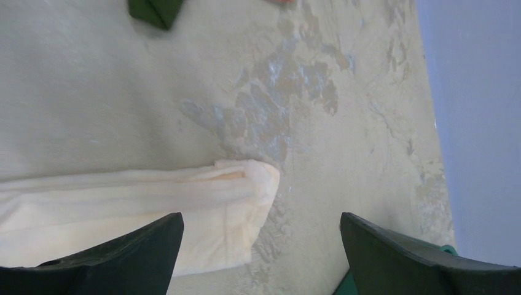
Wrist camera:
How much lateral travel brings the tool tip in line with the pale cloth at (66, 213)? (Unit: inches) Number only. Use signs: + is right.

-5.5

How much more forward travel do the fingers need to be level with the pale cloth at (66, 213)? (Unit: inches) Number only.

1.1

